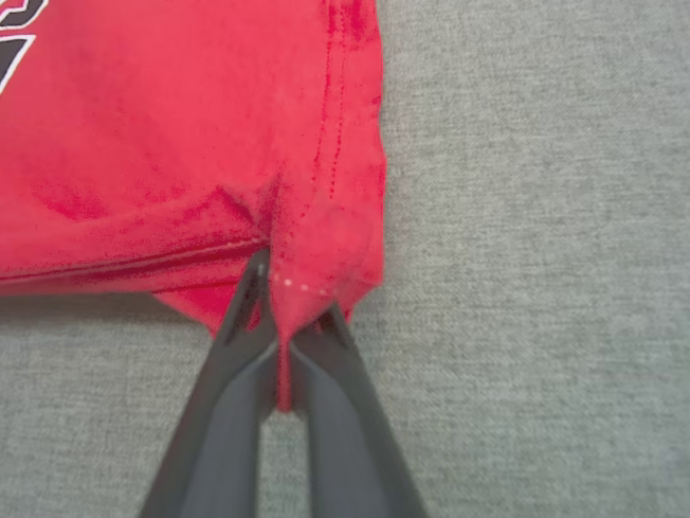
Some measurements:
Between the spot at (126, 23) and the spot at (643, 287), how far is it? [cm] Approximately 18.3 centimeters
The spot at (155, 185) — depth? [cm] Approximately 15.1 centimeters
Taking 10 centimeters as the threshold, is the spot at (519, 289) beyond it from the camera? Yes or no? Yes
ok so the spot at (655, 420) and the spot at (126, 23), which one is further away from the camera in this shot The spot at (126, 23)
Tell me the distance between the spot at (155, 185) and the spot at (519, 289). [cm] Approximately 10.4 centimeters
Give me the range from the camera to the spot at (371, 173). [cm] Approximately 14.0 centimeters
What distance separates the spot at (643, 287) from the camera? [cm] Approximately 13.1 centimeters
